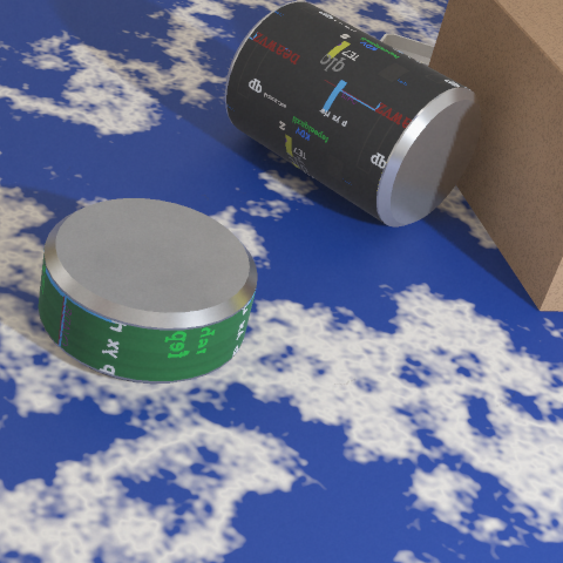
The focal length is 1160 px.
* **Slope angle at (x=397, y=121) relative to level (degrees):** 49
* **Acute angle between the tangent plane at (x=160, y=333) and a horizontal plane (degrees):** 88
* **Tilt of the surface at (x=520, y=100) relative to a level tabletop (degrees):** 90
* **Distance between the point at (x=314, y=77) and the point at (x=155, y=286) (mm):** 165
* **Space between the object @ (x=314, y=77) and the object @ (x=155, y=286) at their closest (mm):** 87
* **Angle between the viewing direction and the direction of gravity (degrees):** 55
